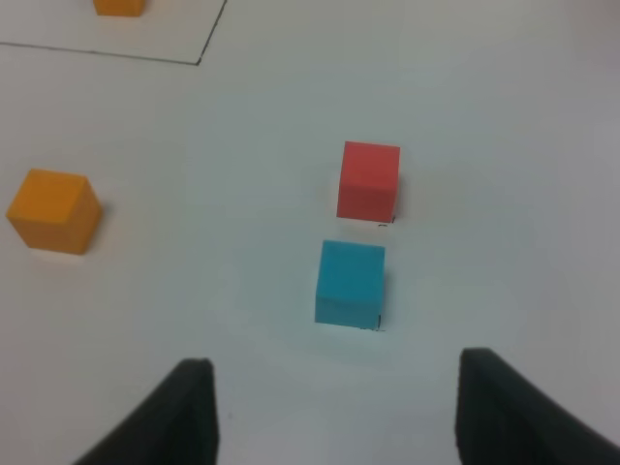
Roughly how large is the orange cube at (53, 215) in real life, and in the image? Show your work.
Physical size ≈ 5.5 cm
Edge pixels: (48, 250), (61, 172)
Apparent size = √((61 − 48)² + (250 − 172)²) = 79 px
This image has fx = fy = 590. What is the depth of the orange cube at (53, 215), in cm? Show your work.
Distance from the camera = focal length × physical size / apparent size = 590 × 5.5 / 79 = 41.1 cm
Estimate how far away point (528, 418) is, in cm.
10.8
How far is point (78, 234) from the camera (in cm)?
40.9
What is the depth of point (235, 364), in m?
0.38
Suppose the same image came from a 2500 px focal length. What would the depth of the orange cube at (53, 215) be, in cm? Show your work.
Distance from the camera = focal length × physical size / apparent size = 2500 × 5.5 / 79 = 174.1 cm
